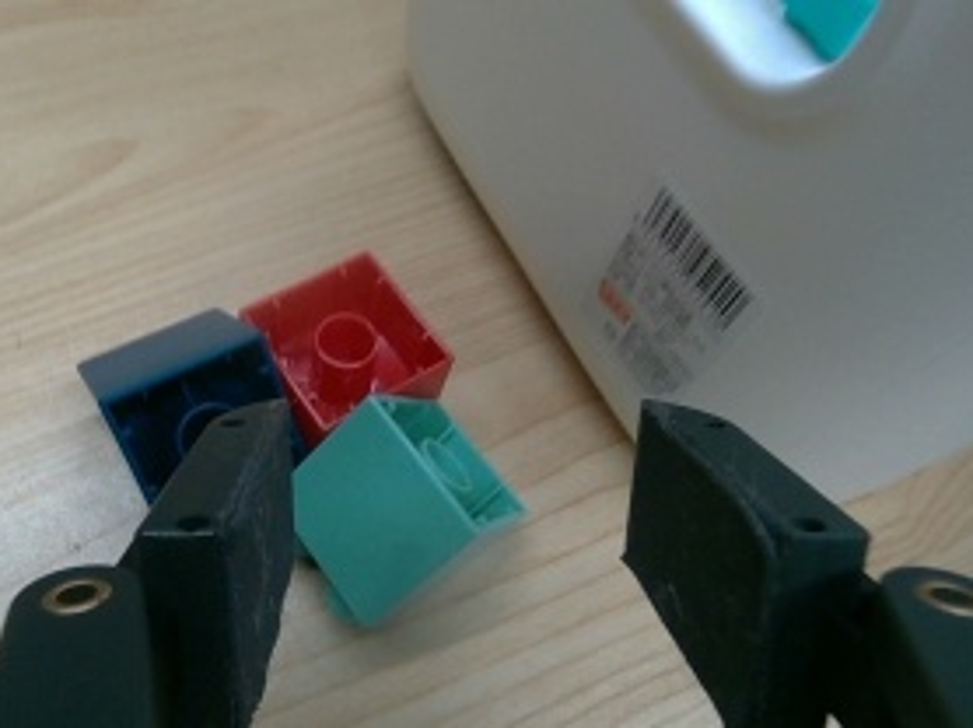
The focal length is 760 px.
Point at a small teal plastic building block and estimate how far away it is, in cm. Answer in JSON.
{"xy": [407, 498], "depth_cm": 13.1}
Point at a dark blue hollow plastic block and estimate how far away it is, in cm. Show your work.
Position in the image: (194, 369)
Edges: (112, 434), (267, 354)
Size in the image = √((267 - 112)² + (434 - 354)²) = 174 px
True size ≈ 3.1 cm
Depth = focal length × true size / size in the image = 760 × 3.1 / 174 = 13.5 cm
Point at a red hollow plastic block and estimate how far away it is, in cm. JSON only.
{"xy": [355, 344], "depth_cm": 15.8}
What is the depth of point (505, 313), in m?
0.187
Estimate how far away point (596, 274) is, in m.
0.150
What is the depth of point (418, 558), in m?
0.130
